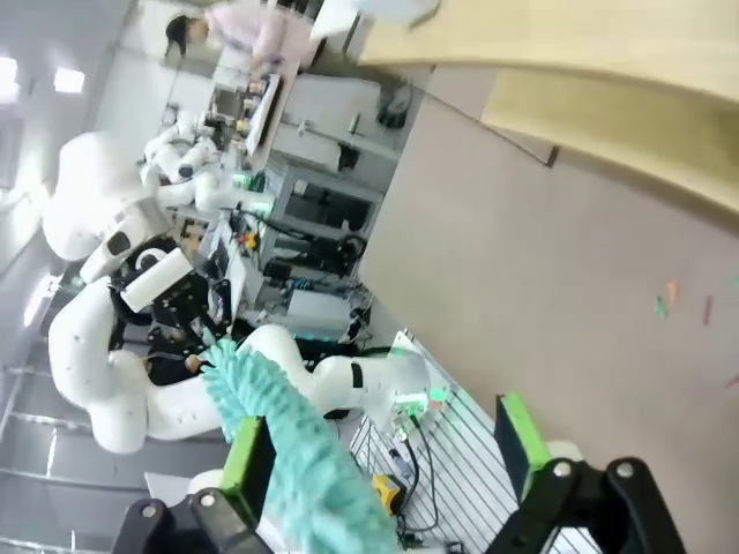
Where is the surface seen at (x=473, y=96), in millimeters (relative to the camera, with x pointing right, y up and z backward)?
(202, 366, -731)

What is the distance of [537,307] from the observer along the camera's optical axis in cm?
56.3

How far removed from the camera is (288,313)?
2293 millimetres

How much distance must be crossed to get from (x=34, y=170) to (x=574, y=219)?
410.5 centimetres

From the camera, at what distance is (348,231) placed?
2.308 m

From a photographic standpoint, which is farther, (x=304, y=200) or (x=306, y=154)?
(x=306, y=154)

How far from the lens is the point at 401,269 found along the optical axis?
858 millimetres

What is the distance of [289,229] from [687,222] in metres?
1.920

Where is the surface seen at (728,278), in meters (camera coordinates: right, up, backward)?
(0.393, 0.007, -0.333)

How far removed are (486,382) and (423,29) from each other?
50.6 cm

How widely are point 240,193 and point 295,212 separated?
337 mm

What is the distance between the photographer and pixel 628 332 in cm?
43.7

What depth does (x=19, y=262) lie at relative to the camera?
294.6 centimetres

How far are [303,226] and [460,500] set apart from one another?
1.655m

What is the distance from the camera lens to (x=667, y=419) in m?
0.370

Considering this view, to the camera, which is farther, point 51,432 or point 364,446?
point 51,432

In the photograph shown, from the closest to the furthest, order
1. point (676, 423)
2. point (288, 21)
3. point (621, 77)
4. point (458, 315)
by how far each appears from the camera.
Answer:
1. point (621, 77)
2. point (676, 423)
3. point (458, 315)
4. point (288, 21)

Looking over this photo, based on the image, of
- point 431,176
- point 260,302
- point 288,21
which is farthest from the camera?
point 260,302

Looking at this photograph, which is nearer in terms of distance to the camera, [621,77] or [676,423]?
[621,77]

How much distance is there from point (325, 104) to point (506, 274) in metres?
2.828

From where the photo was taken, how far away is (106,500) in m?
2.411

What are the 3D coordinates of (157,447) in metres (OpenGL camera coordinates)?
(-1.806, -1.378, -3.027)

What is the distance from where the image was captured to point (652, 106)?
0.288m
